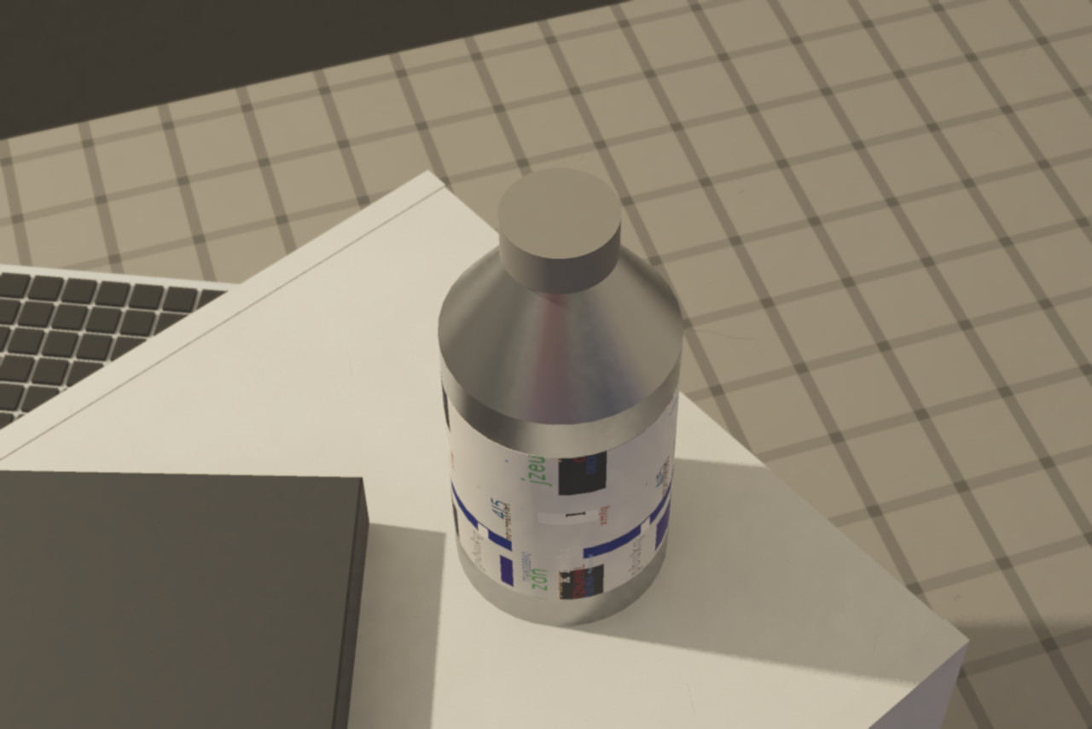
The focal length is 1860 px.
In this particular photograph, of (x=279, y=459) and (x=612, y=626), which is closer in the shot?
(x=612, y=626)

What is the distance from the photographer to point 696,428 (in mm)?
586

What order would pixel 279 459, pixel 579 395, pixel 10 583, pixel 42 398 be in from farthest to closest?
pixel 42 398 > pixel 279 459 > pixel 10 583 > pixel 579 395

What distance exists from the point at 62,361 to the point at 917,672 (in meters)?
0.598

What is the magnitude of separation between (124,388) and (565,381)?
0.196 meters

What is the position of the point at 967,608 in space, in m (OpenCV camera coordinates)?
(0.207, 0.120, 0.915)

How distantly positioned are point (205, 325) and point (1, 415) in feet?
1.318

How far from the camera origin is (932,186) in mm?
1092

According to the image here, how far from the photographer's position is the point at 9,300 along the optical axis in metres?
1.023

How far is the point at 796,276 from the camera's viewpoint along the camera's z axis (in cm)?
105.0

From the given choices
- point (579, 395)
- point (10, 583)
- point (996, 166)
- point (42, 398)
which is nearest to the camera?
point (579, 395)

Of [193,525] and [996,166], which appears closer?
[193,525]

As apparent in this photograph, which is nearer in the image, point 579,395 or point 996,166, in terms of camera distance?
point 579,395

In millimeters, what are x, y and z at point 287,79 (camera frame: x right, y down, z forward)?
(-160, -177, 1155)

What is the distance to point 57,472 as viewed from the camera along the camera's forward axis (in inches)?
21.56

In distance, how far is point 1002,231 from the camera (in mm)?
1070

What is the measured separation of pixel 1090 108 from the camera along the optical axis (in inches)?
44.54

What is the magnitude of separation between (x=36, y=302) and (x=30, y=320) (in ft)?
0.042

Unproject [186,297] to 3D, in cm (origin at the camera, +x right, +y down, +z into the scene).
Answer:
(-19.8, -3.7, 102.3)

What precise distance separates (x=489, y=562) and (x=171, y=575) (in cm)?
9.0

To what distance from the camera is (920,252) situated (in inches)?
41.76

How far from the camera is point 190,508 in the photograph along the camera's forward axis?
0.539m

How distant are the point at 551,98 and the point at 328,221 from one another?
0.164 meters
